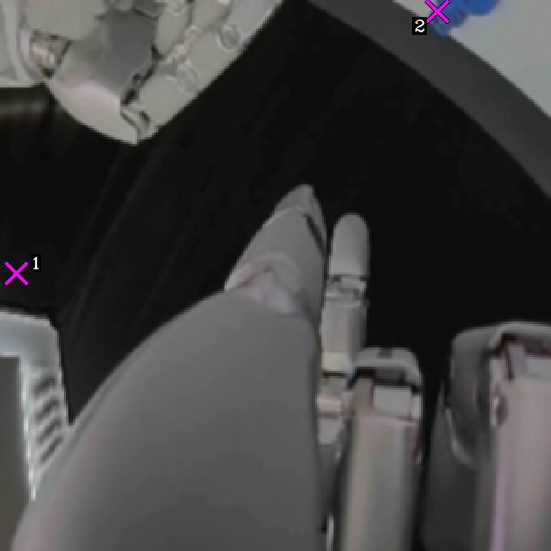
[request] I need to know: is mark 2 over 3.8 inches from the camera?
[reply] Yep.
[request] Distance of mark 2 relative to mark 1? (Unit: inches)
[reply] Approximately 64.2 inches.
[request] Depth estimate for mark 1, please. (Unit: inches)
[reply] Approximately 47.9 inches.
